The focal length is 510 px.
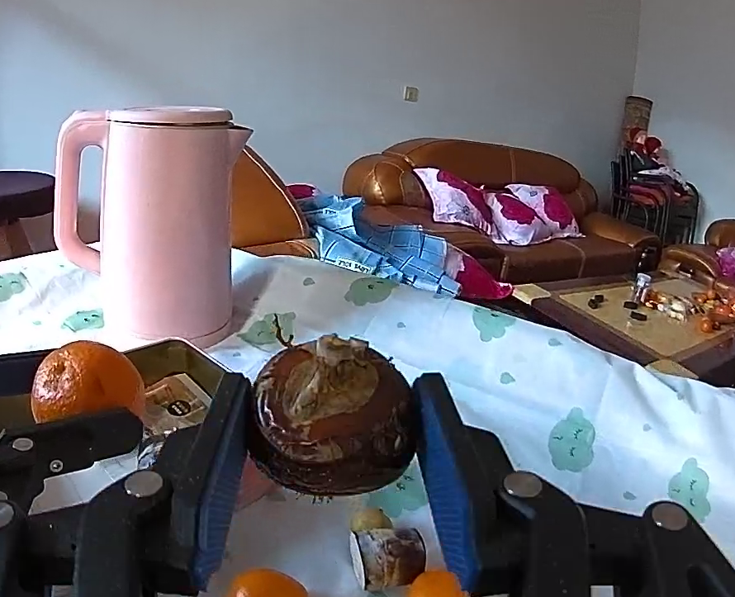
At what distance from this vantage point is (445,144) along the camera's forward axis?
2.958 metres

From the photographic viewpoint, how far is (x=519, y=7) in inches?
121.77

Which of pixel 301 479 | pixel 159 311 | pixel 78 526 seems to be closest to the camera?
pixel 78 526

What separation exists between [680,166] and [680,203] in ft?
1.708

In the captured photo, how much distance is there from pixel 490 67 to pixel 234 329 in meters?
3.233

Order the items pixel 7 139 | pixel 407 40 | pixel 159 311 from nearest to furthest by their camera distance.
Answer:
1. pixel 159 311
2. pixel 7 139
3. pixel 407 40

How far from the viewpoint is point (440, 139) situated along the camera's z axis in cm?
315.6

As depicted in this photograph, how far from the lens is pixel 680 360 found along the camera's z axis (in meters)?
1.383

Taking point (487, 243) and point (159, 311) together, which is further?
point (487, 243)

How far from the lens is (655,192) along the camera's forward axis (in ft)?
11.378

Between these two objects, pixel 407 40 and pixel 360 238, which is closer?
pixel 360 238

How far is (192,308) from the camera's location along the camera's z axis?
46.2cm

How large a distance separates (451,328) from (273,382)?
0.397 meters

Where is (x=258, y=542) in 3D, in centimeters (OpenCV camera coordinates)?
(-6.3, 14.9, 27.7)

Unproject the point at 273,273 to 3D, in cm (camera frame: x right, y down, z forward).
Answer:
(-10.7, -2.8, 57.2)

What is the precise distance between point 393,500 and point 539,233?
8.833 feet

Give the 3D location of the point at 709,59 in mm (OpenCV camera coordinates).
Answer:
(3019, -1953, 3283)

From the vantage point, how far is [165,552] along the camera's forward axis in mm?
67

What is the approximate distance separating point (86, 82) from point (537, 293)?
87.95 inches

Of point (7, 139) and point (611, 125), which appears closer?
point (7, 139)

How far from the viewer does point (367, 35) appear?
265.0cm

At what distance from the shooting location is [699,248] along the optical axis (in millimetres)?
3061
